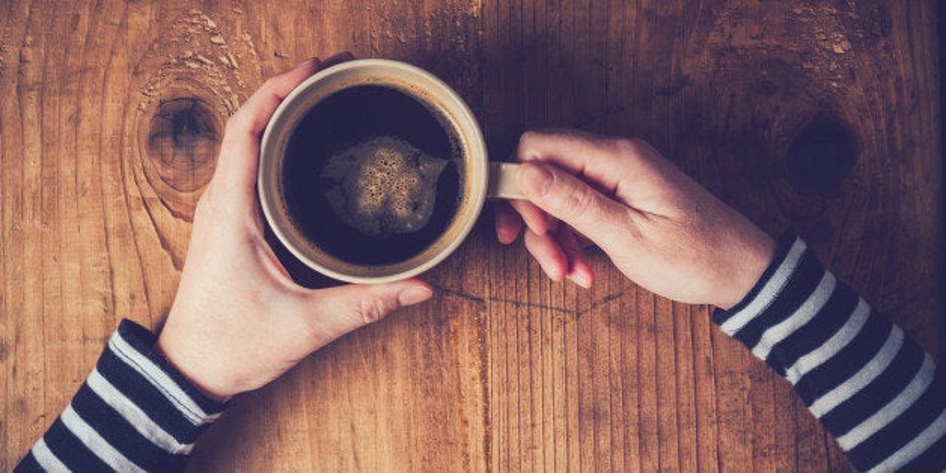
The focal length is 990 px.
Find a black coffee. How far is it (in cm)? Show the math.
Position in the image: (372, 175)
Edge pixels: (282, 184), (463, 166)
Apparent size = √((463 − 282)² + (184 − 166)²) = 182 px
True size ≈ 7.6 cm
Distance = focal length × true size ÷ apparent size = 990 × 7.6 ÷ 182 = 41.3 cm
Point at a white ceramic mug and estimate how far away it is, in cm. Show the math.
Position in the image: (421, 92)
Edge pixels: (261, 164), (514, 170)
Apparent size = √((514 − 261)² + (170 − 164)²) = 253 px
True size ≈ 9.8 cm
Distance = focal length × true size ÷ apparent size = 990 × 9.8 ÷ 253 = 38.3 cm
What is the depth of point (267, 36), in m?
0.435
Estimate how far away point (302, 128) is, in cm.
39.6
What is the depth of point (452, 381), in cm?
43.7
